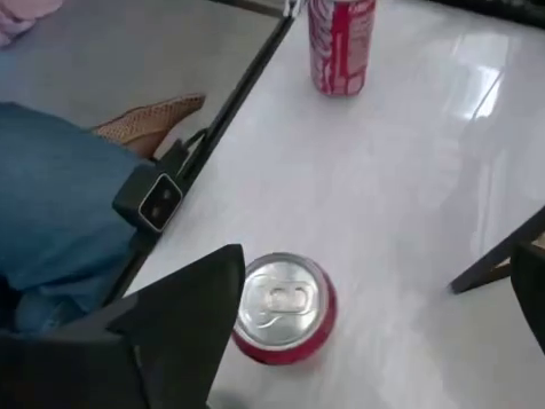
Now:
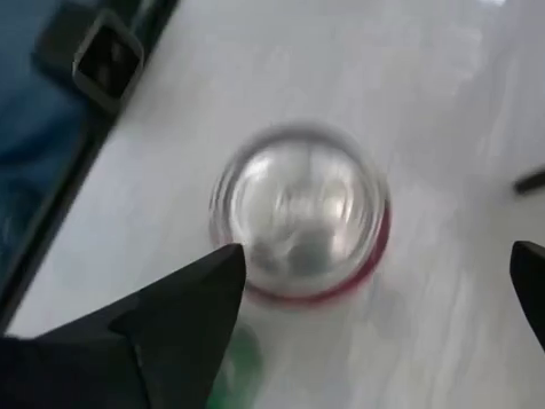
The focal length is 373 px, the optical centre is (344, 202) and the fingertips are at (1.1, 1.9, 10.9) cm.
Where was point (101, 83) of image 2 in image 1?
[153, 217]
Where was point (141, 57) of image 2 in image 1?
[181, 196]
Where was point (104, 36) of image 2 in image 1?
[160, 187]
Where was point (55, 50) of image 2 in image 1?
[128, 199]
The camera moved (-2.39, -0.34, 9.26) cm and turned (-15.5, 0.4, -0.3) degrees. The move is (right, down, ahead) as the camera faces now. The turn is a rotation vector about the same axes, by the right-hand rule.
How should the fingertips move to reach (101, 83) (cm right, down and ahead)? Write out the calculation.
Match in image 1: (153, 217)
Lens distortion: small
Corrected for the turn = (153, 217) rotated by (15.5, -0.4, 0.3) degrees = (145, 113)
Parallax in x = 145 − 101 = 44 px
Pixels from centre = 145 − 344 = -199 px
Depth = (focal length × move right − pixels from centre × move ahead) ÷ parallax = (373 × (-2.39) − (-199) × 9.26) ÷ 44 = (-891.47 − (-1842.74)) ÷ 44 = 951.27 ÷ 44 = 21.6 cm
Right of the camera ≈ -14.3 cm
Down from the camera ≈ -7.0 cm
From the fingertips = (right, down, depth) − fingertips = (-14.3, -7.0, 21.6) − (1.1, 1.9, 10.9) = (-15.4, -8.9, 10.7) cm
Between the fingers? no
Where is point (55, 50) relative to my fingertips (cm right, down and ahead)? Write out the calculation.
Match in image 1: (128, 199)
Lens distortion: small
Corrected for the turn = (128, 199) rotated by (15.5, -0.4, 0.3) degrees = (116, 94)
Parallax in x = 116 − 55 = 61 px
Pixels from centre = 116 − 344 = -228 px
Depth = (focal length × move right − pixels from centre × move ahead) ÷ parallax = (373 × (-2.39) − (-228) × 9.26) ÷ 61 = (-891.47 − (-2111.28)) ÷ 61 = 1219.81 ÷ 61 = 20.0 cm
Right of the camera ≈ -15.7 cm
Down from the camera ≈ -8.2 cm
From the fingertips = (right, down, depth) − fingertips = (-15.7, -8.2, 20.0) − (1.1, 1.9, 10.9) = (-16.8, -10.1, 9.1) cm
Between the fingers? no
